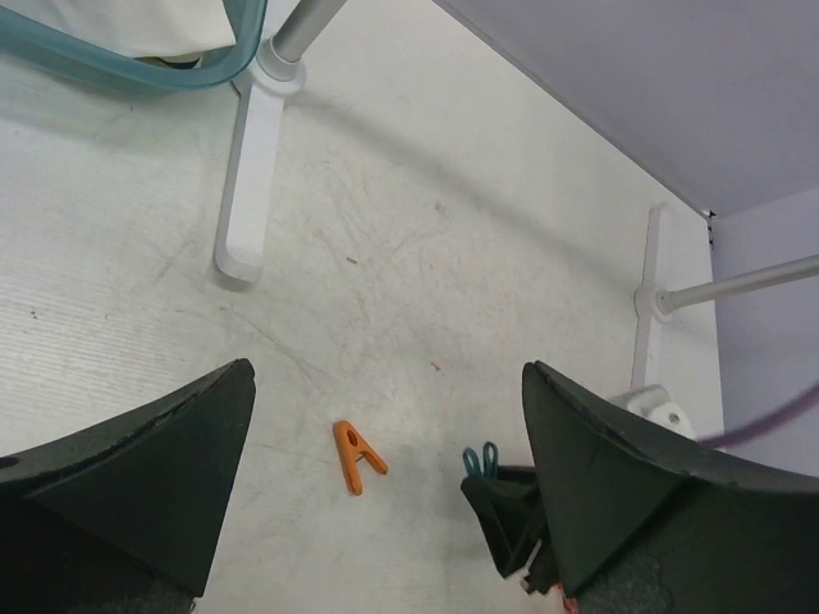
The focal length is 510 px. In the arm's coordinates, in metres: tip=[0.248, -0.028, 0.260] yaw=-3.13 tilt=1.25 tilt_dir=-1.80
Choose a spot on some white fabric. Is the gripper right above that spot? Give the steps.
White fabric: at (135, 28)
Going straight down, the gripper lands at: (188, 417)
Gap right in the picture: about -0.079 m
Gap up in the picture: about 0.216 m
Picture right, in the arm's axes = (cos(yaw), sin(yaw)) = (cos(-3.13), sin(-3.13)) = (-1.000, -0.012)
Picture up, in the arm's axes = (-sin(yaw), cos(yaw)) = (0.012, -1.000)
Move = gap right * picture right + gap up * picture up = -0.079 * (-1.000, -0.012) + 0.216 * (0.012, -1.000) = (0.082, -0.215) m
New position = tip + move = (0.248, -0.028) + (0.082, -0.215) = (0.330, -0.243) m
Length of the move = sqrt(0.082^2 + (-0.215)^2) = 0.230 m
Lined up (within 0.02 m)? 0.230 >= 0.02, so no
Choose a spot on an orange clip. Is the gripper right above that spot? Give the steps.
Orange clip: at (353, 448)
Going straight down, the gripper lands at: (188, 417)
Gap right in the picture: about 0.124 m
Gap up in the picture: about -0.016 m
Picture right, in the arm's axes = (cos(yaw), sin(yaw)) = (cos(-3.13), sin(-3.13)) = (-1.000, -0.012)
Picture up, in the arm's axes = (-sin(yaw), cos(yaw)) = (0.012, -1.000)
Move = gap right * picture right + gap up * picture up = 0.124 * (-1.000, -0.012) + (-0.016) * (0.012, -1.000) = (-0.124, 0.015) m
New position = tip + move = (0.248, -0.028) + (-0.124, 0.015) = (0.124, -0.013) m
Length of the move = sqrt((-0.124)^2 + 0.015^2) = 0.125 m
Lined up (within 0.02 m)? 0.125 >= 0.02, so no
